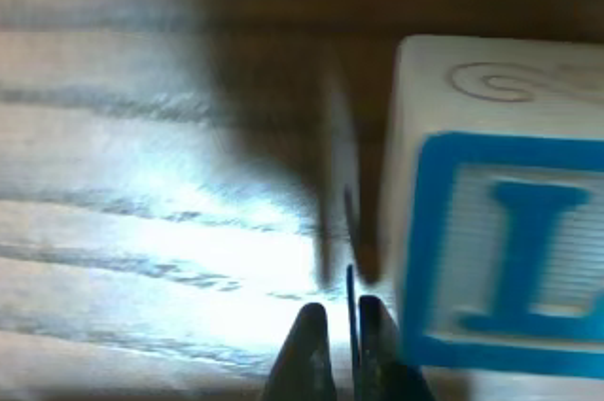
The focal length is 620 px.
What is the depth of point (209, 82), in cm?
8.9
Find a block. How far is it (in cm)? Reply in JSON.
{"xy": [555, 180], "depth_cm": 5.8}
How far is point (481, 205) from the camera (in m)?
0.060
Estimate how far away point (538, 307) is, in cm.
6.5
